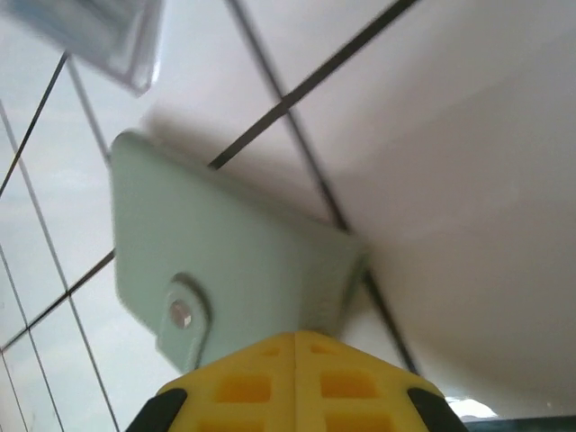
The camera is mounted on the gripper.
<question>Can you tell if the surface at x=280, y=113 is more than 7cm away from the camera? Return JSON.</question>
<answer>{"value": true}</answer>
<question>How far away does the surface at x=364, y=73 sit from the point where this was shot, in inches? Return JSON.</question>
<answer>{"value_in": 3.6}</answer>
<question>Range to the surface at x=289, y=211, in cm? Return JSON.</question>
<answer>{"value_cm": 10.3}</answer>
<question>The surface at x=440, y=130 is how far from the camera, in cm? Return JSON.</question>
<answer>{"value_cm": 8.2}</answer>
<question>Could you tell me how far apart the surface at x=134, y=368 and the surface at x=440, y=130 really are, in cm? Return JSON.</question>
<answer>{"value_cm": 18.6}</answer>
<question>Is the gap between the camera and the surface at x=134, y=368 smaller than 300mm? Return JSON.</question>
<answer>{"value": true}</answer>
